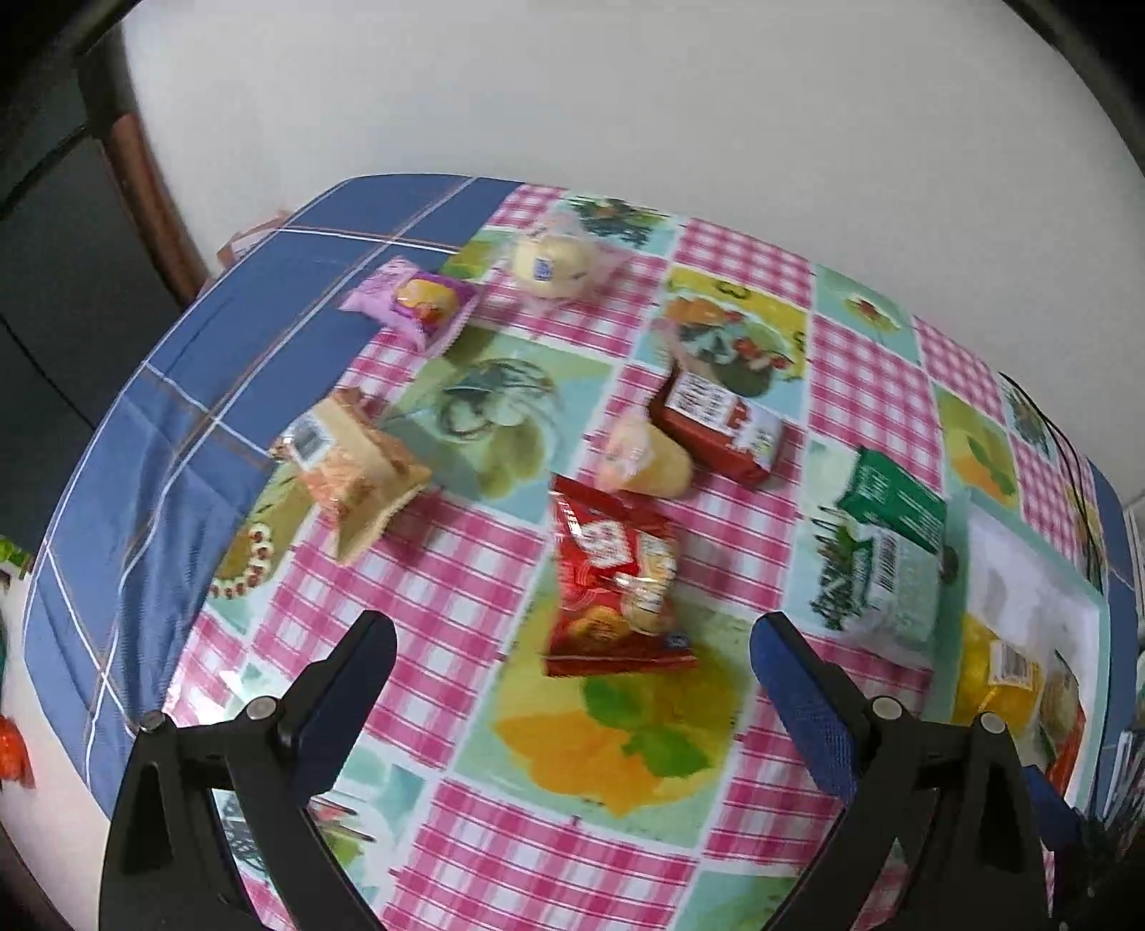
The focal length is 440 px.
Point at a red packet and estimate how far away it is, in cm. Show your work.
Location: (617, 551)
Opposite edges: (619, 498), (619, 672)
Apparent size = 672 - 498 = 174 px
True size: about 7.0 cm
Distance from the camera = focal length * true size / apparent size = 440 * 7.0 / 174 = 17.7 cm
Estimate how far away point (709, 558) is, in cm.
21.0
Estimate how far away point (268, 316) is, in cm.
28.8
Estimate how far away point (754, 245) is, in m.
0.330
